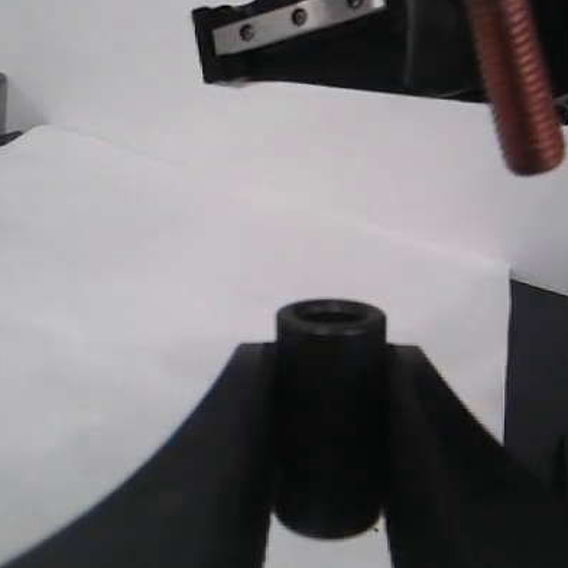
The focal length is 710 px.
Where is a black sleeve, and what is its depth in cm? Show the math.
Location: (328, 419)
Edge pixels: (330, 299), (330, 539)
Apparent size = 539 - 299 = 240 px
Actual size ≈ 3.5 cm
Distance from the camera = focal length · actual size / apparent size = 710 · 3.5 / 240 = 10.4 cm
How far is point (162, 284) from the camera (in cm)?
58.6
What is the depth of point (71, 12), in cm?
77.7
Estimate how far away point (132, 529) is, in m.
0.066
